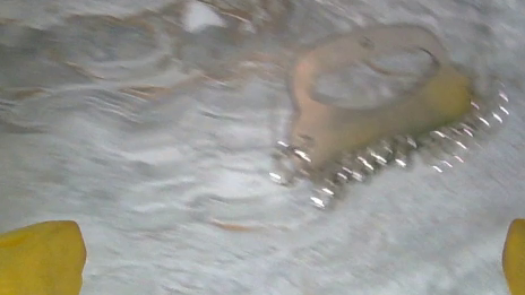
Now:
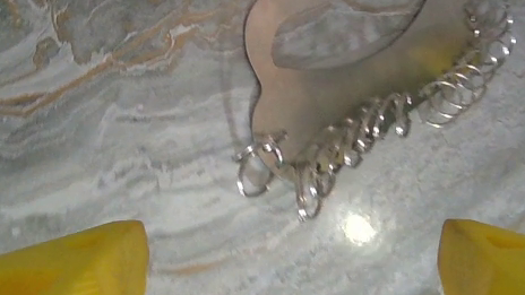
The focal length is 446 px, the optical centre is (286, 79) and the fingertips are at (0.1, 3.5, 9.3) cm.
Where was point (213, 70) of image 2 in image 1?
[266, 94]
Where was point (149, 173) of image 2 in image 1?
[215, 152]
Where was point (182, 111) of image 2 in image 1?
[242, 116]
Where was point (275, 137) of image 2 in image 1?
[304, 148]
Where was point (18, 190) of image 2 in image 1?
[135, 143]
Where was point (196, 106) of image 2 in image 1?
[251, 115]
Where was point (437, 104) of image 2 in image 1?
[436, 152]
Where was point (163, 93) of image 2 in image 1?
[231, 102]
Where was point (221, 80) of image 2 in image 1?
[271, 102]
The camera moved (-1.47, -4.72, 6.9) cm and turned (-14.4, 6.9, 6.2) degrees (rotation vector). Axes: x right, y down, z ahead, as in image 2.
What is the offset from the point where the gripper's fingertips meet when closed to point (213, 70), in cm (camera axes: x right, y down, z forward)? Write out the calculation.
Same point in image 1: (266, 94)
Lens distortion: small
Corrected for the turn = (266, 94) rotated by (14.4, -6.9, -6.2) degrees = (206, -15)
Disparity in y = -15 - 70 = -85 px
Pixels from centre = -15 - 79 = -94 px
Depth = (focal length * move down - pixels from centre * move ahead) / disparity = (446 * (-4.72) - (-94) * 6.9) / (-85) = (-2105.12 - (-648.6)) / (-85) = -1456.52 / (-85) = 17.1 cm
Right of the camera = (x - centre x) * depth / focal length = (213 - 286) * 17.1 / 446 = -2.8 cm
Down from the camera = (y - centre y) * depth / focal length = (70 - 79) * 17.1 / 446 = -0.3 cm
Offset = (right, down, depth) - fingertips = (-2.8, -0.3, 17.1) - (0.1, 3.5, 9.3) = (-2.9, -3.8, 7.8) cm
Is that point where the fingertips would close? no
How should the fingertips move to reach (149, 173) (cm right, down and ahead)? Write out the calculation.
Same point in image 1: (215, 152)
Lens distortion: small
Corrected for the turn = (215, 152) rotated by (14.4, -6.9, -6.2) degrees = (162, 50)
Disparity in y = 50 - 173 = -123 px
Pixels from centre = 50 - 79 = -29 px
Depth = (focal length * move down - pixels from centre * move ahead) / disparity = (446 * (-4.72) - (-29) * 6.9) / (-123) = (-2105.12 - (-200.1)) / (-123) = -1905.02 / (-123) = 15.5 cm
Right of the camera = (x - centre x) * depth / focal length = (149 - 286) * 15.5 / 446 = -4.8 cm
Down from the camera = (y - centre y) * depth / focal length = (173 - 79) * 15.5 / 446 = 3.3 cm
Offset = (right, down, depth) - fingertips = (-4.8, 3.3, 15.5) - (0.1, 3.5, 9.3) = (-4.9, -0.2, 6.2) cm
Is that point where the fingertips would close? no
